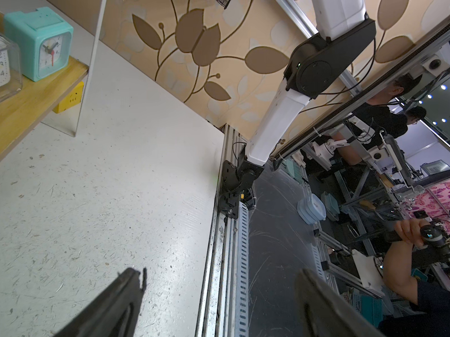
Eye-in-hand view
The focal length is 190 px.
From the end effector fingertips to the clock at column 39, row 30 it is 29.2 centimeters.
